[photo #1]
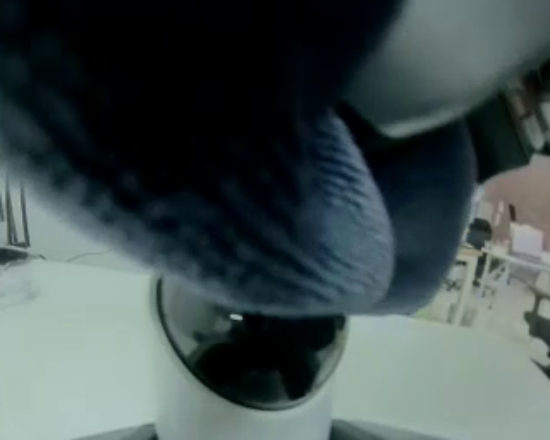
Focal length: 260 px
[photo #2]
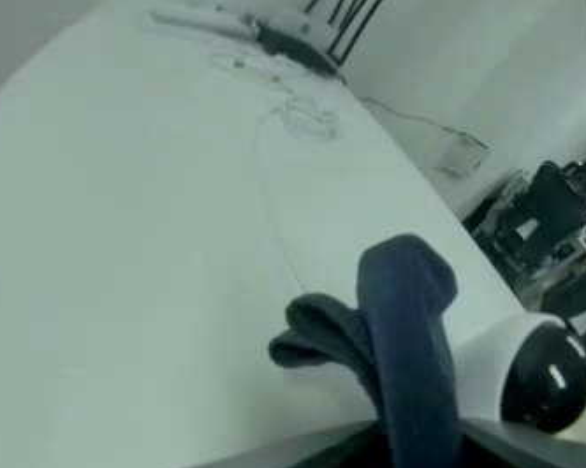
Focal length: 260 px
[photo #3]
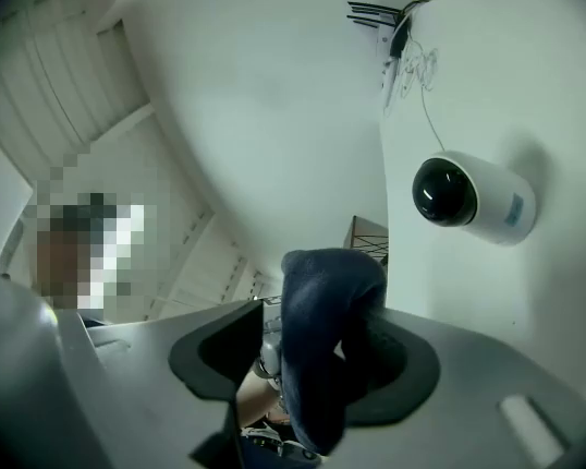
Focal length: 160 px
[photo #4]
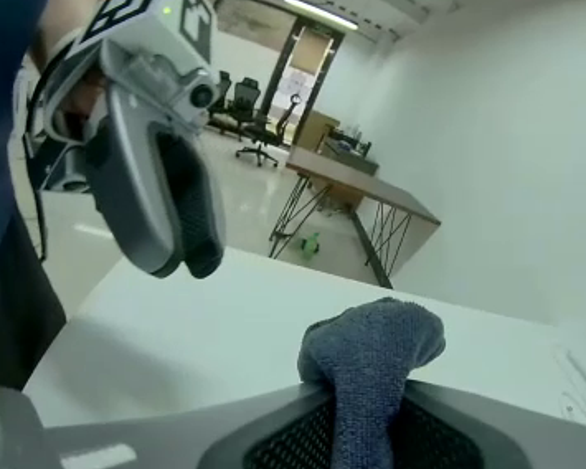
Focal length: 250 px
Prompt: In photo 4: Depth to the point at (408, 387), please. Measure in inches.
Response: approximately 3.1 inches

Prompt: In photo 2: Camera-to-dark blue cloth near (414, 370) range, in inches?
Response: approximately 2.7 inches

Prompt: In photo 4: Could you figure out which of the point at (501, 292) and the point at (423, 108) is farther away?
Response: the point at (423, 108)

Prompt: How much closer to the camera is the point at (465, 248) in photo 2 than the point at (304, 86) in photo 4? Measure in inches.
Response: 159.7 inches

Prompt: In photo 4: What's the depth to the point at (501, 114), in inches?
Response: approximately 42.1 inches

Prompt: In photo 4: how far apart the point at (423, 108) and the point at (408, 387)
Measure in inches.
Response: approximately 99.9 inches

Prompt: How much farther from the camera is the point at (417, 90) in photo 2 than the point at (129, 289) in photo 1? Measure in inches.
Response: 23.0 inches

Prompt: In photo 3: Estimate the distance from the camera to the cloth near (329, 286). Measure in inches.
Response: approximately 3.3 inches

